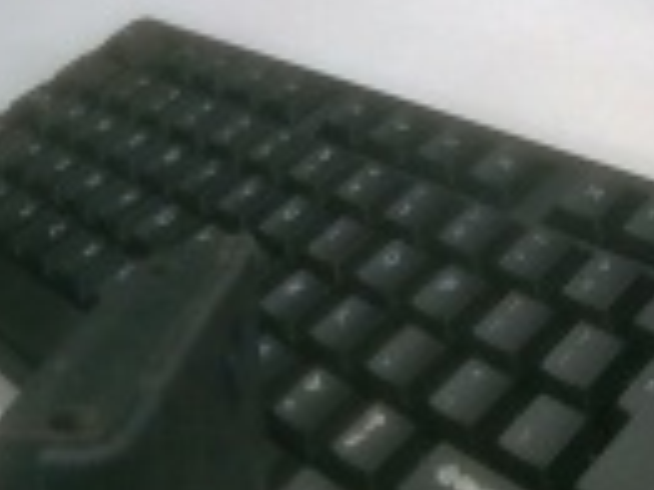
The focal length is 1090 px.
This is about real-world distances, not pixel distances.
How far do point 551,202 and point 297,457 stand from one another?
3.41 inches

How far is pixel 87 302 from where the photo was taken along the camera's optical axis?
0.940 ft

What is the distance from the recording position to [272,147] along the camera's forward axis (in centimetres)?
30.8

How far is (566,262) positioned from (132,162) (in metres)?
0.145

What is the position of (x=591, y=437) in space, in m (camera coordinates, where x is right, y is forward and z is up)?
(0.050, 0.200, -0.036)

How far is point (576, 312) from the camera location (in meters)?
0.225

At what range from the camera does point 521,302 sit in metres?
0.229

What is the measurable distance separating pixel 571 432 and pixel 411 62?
193 mm

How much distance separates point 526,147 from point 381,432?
0.091m

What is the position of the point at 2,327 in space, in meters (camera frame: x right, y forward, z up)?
(-0.081, 0.290, -0.021)

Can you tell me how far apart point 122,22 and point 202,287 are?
0.387 meters

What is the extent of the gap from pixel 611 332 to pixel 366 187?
83 mm

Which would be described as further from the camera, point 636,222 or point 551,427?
point 636,222

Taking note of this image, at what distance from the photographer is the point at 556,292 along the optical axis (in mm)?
233

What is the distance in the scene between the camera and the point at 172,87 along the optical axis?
35.7 cm

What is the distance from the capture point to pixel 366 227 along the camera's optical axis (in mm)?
274

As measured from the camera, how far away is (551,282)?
0.768 ft

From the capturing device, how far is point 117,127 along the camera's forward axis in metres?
0.347

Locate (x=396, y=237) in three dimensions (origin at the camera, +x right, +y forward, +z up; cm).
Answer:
(1.8, 26.6, 0.2)
